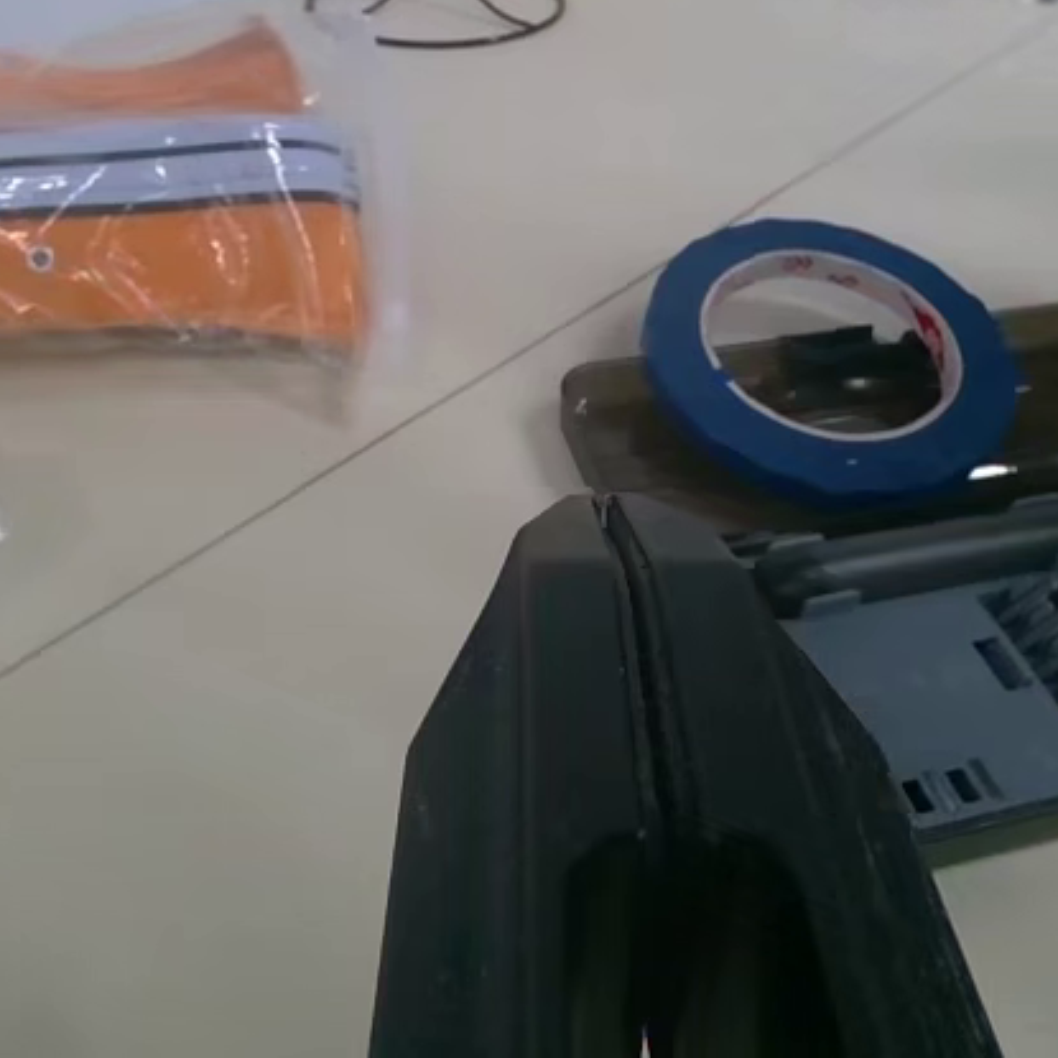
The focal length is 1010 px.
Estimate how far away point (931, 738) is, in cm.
21.0
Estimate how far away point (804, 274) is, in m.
0.332
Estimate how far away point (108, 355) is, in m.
0.328
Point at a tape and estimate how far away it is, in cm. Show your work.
Position in the image: (715, 381)
Endpoints: (653, 286), (1000, 441)
Span in the image = √((1000 − 653)² + (441 − 286)²) = 380 px
Physical span ≈ 11.1 cm
Distance from the camera = focal length × physical span ÷ span in the image = 1010 × 11.1 ÷ 380 = 29.5 cm
